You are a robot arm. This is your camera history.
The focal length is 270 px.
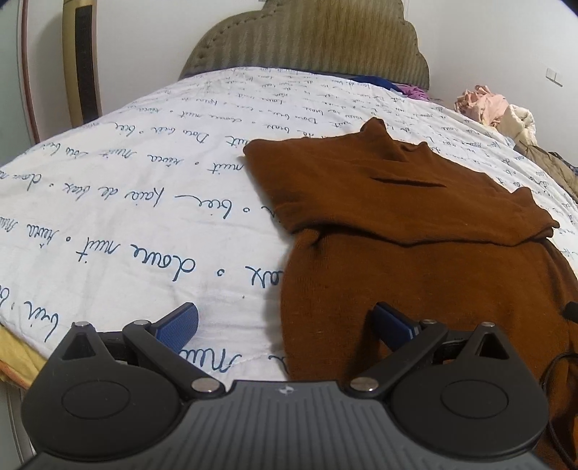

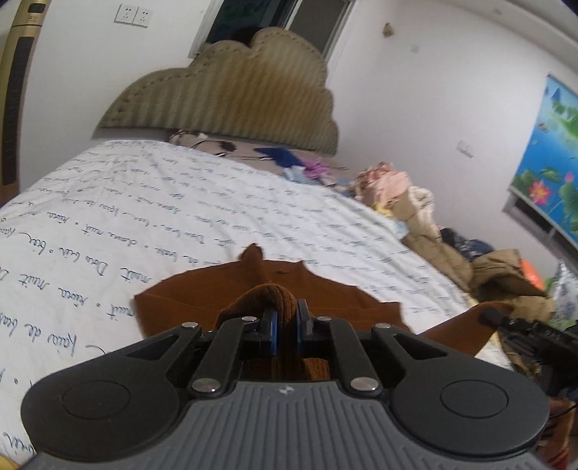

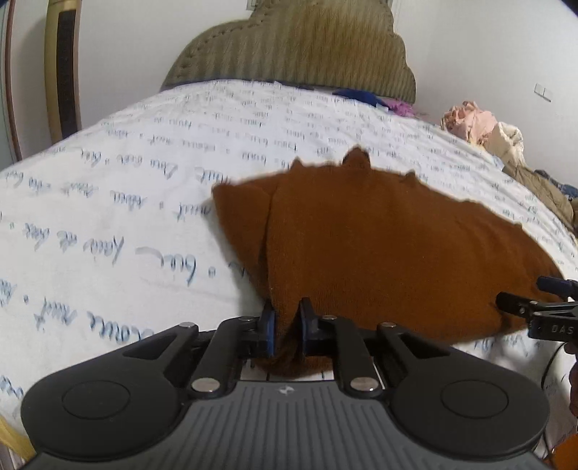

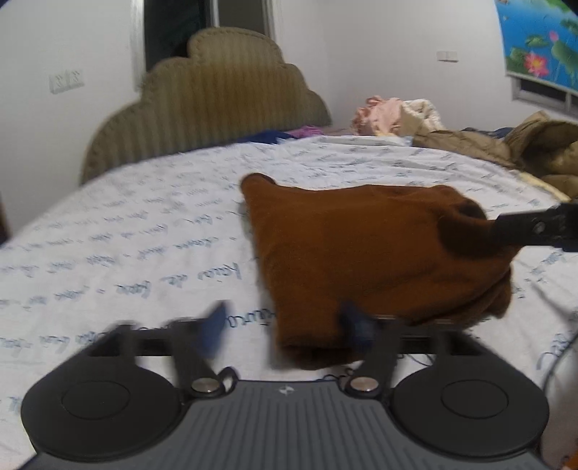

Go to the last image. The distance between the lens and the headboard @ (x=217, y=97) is 141.3 cm.
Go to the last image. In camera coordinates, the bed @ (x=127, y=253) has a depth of 27.4 cm.
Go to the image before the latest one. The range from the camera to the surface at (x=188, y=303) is 16.3 cm.
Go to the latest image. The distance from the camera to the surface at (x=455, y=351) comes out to 7.7 cm.
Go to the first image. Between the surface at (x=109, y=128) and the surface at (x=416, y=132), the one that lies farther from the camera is the surface at (x=416, y=132).
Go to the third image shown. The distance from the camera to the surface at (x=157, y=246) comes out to 19.5 cm.
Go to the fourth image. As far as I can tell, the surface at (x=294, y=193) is 33.4 cm from the camera.
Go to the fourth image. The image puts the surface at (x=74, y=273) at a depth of 23.5 cm.
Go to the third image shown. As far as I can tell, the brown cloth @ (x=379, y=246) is 21.7 cm from the camera.
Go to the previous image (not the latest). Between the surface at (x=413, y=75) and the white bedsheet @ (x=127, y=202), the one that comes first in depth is the white bedsheet @ (x=127, y=202).
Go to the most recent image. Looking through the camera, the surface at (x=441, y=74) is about 163.1 cm away.
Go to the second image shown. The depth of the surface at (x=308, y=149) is 223.7 cm.
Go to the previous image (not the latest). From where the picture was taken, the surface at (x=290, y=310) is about 14.5 cm away.
